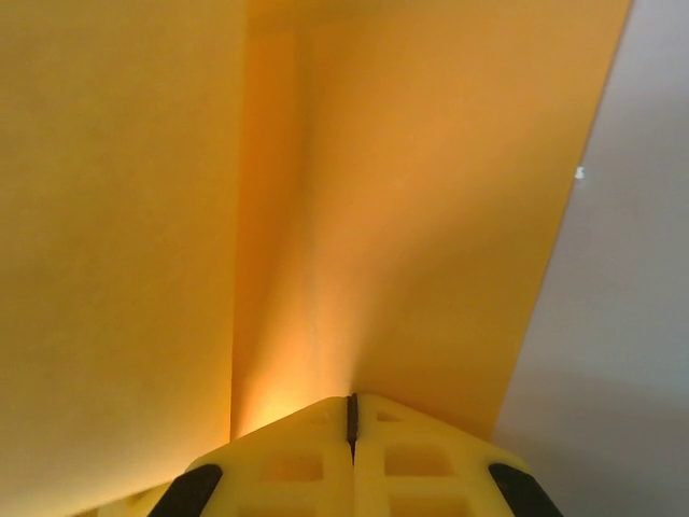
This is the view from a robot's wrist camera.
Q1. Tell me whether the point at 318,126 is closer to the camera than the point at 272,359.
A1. yes

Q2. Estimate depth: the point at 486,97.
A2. Somewhere near 2.5 inches.

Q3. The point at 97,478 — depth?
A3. 3.7 inches from the camera.

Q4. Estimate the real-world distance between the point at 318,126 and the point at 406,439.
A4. I'd say 2.3 inches.

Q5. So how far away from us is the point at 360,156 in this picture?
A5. Approximately 3.1 inches.

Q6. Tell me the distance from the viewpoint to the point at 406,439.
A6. The depth is 2.8 inches.

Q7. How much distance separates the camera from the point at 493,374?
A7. Approximately 2.9 inches.

